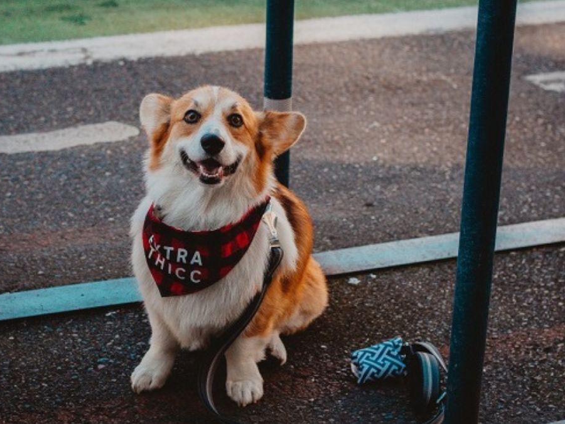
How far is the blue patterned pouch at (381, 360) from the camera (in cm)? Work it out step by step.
Endpoints: (350, 367), (405, 355)
Physical size: about 19.5 cm
Size in the image = sqrt((405 - 350)^2 + (367 - 355)^2) = 56 px
Focal length: about 920 px
Depth = focal length * physical size / size in the image = 920 * 19.5 / 56 = 320.4 cm
